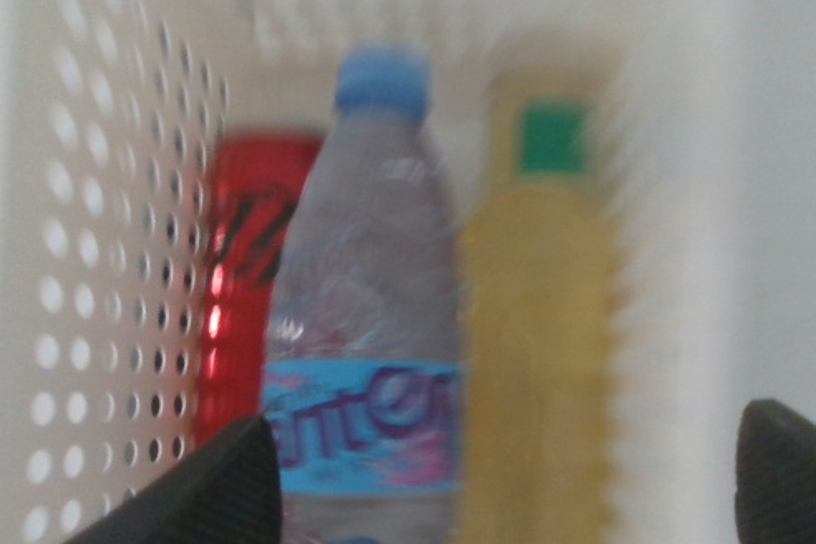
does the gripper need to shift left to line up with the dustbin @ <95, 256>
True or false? True
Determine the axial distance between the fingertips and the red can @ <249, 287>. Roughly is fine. 17 cm
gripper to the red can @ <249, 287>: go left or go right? Left
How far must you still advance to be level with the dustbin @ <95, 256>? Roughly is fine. 11 cm
